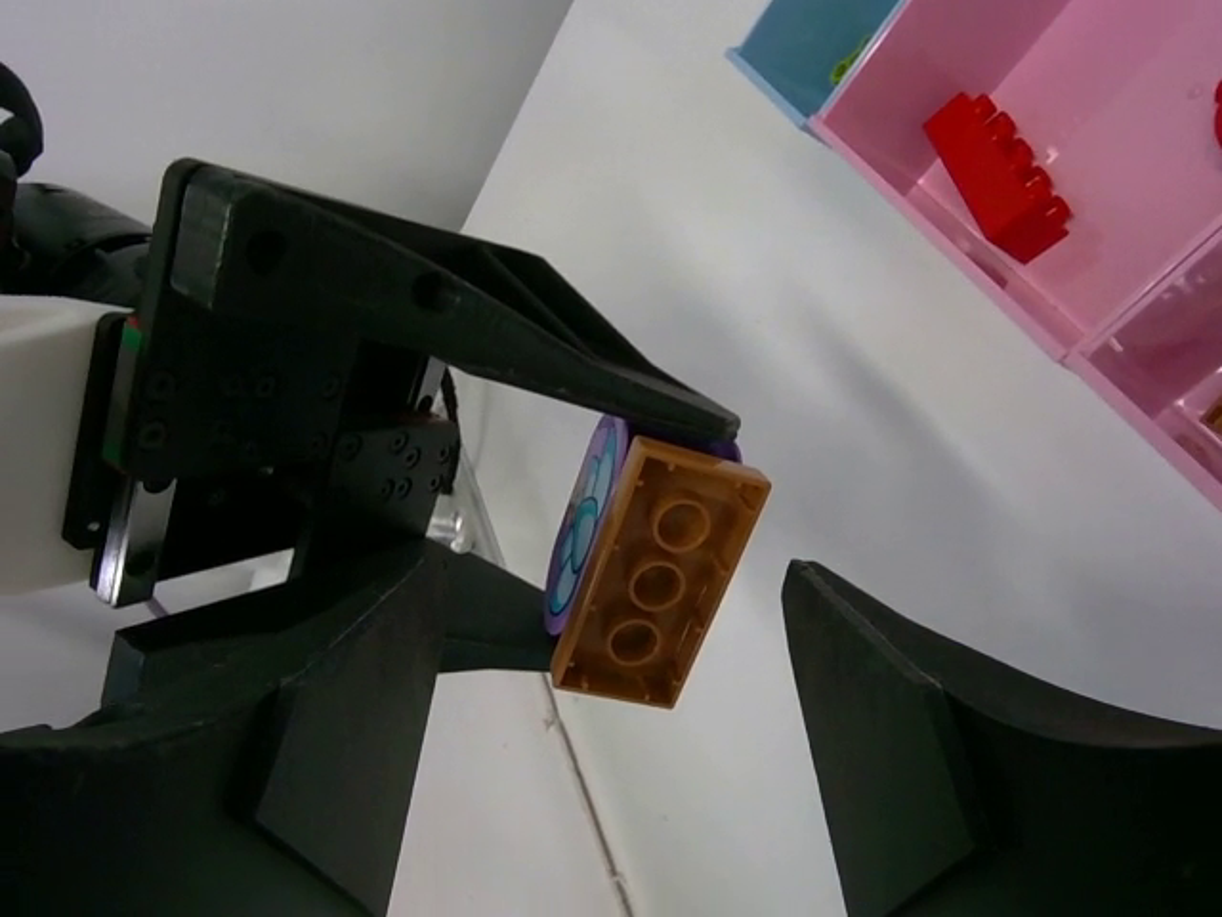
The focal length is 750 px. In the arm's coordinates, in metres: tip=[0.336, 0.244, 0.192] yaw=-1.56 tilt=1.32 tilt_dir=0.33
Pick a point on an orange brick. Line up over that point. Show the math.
Orange brick: at (684, 507)
Spot straight below the gripper: (732, 592)
Gap right in the picture ≈ -0.001 m
Gap up in the picture ≈ 0.018 m
Picture right, in the arm's axes = (cos(yaw), sin(yaw)) = (cos(-1.56), sin(-1.56)) = (0.011, -1.000)
Picture up, in the arm's axes = (-sin(yaw), cos(yaw)) = (1.000, 0.011)
Move = gap right × picture right + gap up × picture up = -0.001 × (0.011, -1.000) + 0.018 × (1.000, 0.011) = (0.018, 0.001) m
Goal = tip + move = (0.336, 0.244) + (0.018, 0.001) = (0.354, 0.245) m
Distance to move = √(0.018² + 0.001²) = 0.018 m
Lined up to begin with (within 0.02 m)? 0.018 < 0.02, so yes
